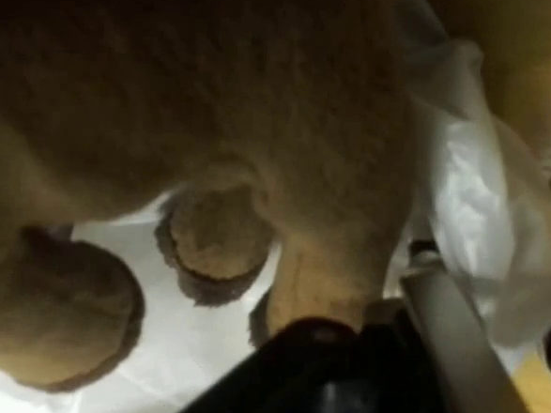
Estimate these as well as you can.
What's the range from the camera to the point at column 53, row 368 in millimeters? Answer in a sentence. I'd estimate 128 millimetres.
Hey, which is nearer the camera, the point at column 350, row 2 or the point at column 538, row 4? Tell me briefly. Closer: the point at column 350, row 2
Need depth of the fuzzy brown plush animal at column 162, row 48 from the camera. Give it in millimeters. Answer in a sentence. It's about 95 millimetres away.
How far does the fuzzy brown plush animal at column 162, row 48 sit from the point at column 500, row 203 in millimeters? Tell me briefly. Just about 62 millimetres.
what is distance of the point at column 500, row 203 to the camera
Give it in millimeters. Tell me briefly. Depth: 117 millimetres.
